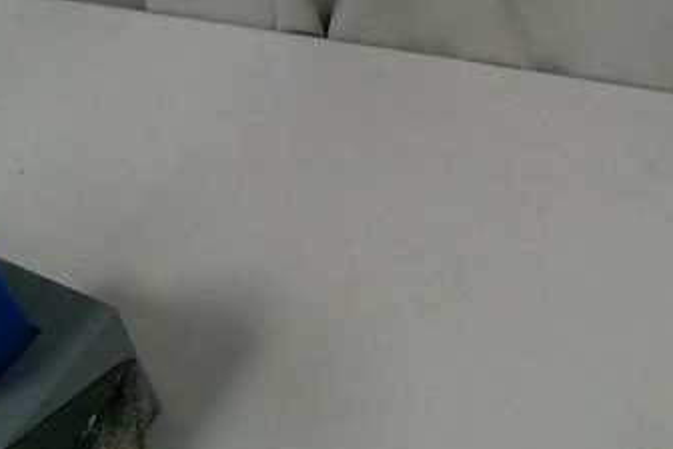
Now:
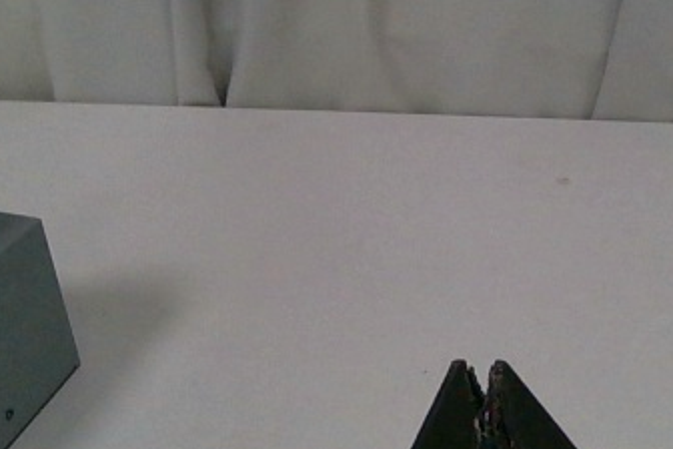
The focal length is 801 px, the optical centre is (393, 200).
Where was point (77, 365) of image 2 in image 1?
[156, 411]
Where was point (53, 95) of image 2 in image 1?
[144, 3]
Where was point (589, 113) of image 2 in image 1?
out of view
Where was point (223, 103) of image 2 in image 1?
[325, 33]
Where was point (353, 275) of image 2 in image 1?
[447, 317]
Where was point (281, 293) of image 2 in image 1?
[368, 334]
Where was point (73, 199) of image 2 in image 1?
[160, 165]
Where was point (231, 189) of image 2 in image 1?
[326, 170]
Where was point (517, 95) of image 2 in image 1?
[660, 69]
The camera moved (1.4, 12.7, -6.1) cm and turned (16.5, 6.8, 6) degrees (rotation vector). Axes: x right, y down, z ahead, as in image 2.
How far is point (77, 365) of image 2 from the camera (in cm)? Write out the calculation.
Match in image 1: (156, 411)
Lens distortion: small
Corrected for the turn = (156, 411) rotated by (-16.5, -6.8, -6) degrees = (48, 739)
Parallax in y = 739 - 365 = 374 px
Pixels from centre = 739 - 200 = 539 px
Depth = (focal length × move down - pixels from centre × move ahead) / parallax = (801 × 12.7 - 539 × (-6.1)) / 374 = (10172.7 - (-3287.9)) / 374 = 13460.6 / 374 = 36.0 cm
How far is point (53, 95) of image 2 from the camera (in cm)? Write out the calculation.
Match in image 1: (144, 3)
Lens distortion: small
Corrected for the turn = (144, 3) rotated by (-16.5, -6.8, -6) degrees = (35, 266)
Parallax in y = 266 - 95 = 171 px
Pixels from centre = 266 - 200 = 66 px
Depth = (focal length × move down - pixels from centre × move ahead) / parallax = (801 × 12.7 - 66 × (-6.1)) / 171 = (10172.7 - (-402.6)) / 171 = 10575.3 / 171 = 61.8 cm
